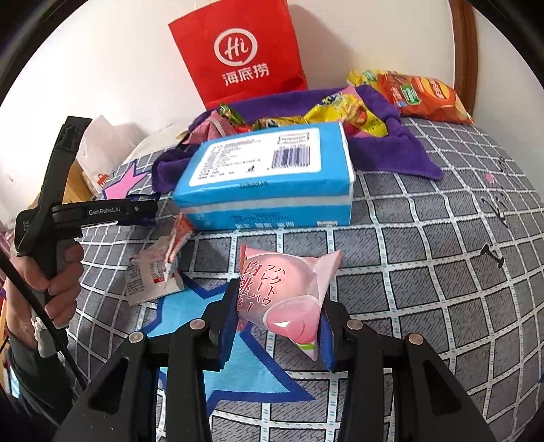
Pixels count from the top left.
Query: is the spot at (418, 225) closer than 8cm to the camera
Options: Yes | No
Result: No
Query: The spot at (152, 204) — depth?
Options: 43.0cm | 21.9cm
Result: 21.9cm
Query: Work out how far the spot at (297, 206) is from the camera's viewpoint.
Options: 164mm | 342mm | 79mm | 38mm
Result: 164mm
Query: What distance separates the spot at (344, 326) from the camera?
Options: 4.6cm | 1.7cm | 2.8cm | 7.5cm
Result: 7.5cm
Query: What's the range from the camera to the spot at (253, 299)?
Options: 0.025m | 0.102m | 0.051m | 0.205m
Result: 0.102m
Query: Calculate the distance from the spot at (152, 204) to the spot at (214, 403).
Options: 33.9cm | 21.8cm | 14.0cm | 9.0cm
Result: 21.8cm
